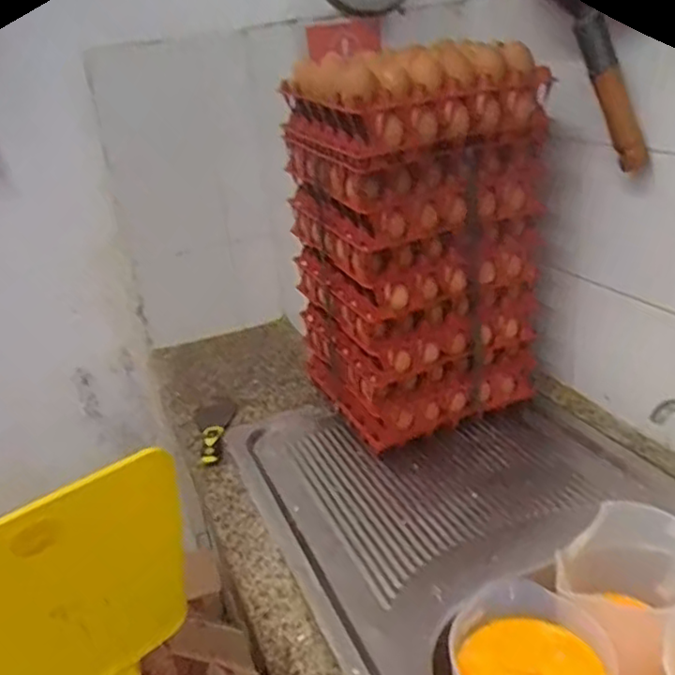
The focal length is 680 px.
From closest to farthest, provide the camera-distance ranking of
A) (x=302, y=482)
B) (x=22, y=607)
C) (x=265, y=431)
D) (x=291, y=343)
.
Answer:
(x=22, y=607) < (x=302, y=482) < (x=265, y=431) < (x=291, y=343)

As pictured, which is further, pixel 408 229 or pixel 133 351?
pixel 133 351

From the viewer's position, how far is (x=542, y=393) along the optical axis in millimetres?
1125

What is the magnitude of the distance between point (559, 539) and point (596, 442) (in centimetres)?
24.3

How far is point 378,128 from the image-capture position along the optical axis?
839 millimetres

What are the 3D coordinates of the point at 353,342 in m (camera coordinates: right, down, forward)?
(0.026, 0.008, 1.067)

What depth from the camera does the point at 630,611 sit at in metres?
0.728

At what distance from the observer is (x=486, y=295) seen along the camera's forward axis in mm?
1010

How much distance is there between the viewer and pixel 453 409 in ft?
3.495

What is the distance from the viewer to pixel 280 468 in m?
1.045

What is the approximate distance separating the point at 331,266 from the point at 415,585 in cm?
48.9

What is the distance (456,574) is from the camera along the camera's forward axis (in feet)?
2.616

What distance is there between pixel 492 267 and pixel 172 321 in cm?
85.6

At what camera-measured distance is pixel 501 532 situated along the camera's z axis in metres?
0.856

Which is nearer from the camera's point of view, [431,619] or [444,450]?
[431,619]

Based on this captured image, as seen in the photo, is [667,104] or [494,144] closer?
[667,104]

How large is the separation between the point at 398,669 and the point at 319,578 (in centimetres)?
15.9

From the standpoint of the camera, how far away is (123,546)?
0.784 m

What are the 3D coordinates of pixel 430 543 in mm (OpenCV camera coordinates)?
(122, 269, 888)

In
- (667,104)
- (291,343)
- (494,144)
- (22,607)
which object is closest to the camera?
(22,607)

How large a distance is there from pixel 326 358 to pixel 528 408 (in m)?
0.343

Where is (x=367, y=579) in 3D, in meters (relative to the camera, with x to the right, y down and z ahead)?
(0.036, 0.288, 0.810)

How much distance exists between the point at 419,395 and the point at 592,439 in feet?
0.867
